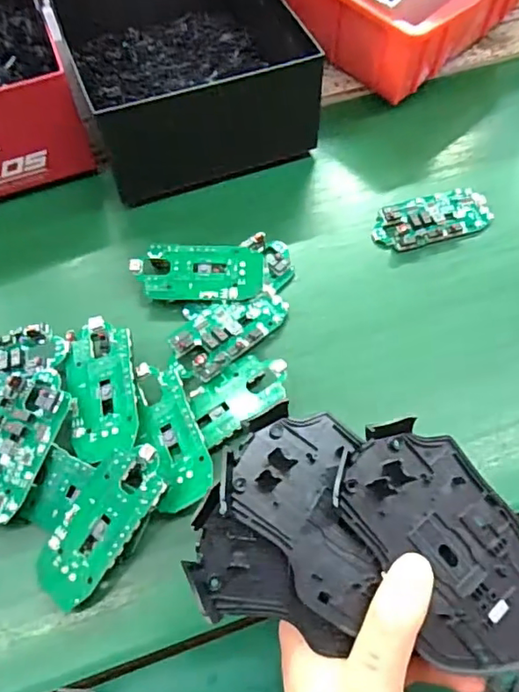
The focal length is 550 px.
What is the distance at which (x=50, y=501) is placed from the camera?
0.336 m

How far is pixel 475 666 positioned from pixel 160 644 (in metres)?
0.173

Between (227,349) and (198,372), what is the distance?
2.7 cm

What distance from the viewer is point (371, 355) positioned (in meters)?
0.397

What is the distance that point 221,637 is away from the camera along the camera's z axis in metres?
0.300

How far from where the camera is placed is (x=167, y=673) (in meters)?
0.291

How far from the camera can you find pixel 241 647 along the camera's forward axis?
0.975ft

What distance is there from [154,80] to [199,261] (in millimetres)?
238

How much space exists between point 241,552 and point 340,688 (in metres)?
0.067

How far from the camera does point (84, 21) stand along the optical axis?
553 mm

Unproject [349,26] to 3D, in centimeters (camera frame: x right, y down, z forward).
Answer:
(8.2, -28.9, 49.7)

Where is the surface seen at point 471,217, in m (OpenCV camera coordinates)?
(0.174, -0.106, 0.451)

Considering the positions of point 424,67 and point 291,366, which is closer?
point 291,366

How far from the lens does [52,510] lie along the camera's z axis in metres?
0.335

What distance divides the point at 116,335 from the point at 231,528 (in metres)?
0.177

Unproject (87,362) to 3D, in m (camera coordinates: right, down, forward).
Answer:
(-0.118, 0.011, 0.375)

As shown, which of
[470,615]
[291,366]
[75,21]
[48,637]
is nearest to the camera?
[470,615]

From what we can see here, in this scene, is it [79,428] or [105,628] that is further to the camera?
[79,428]

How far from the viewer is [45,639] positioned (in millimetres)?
306

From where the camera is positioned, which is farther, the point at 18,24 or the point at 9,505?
the point at 18,24

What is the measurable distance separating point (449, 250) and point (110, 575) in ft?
1.136

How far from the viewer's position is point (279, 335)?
1.317 feet

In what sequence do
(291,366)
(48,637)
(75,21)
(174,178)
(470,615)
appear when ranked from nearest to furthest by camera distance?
(470,615) → (48,637) → (291,366) → (174,178) → (75,21)
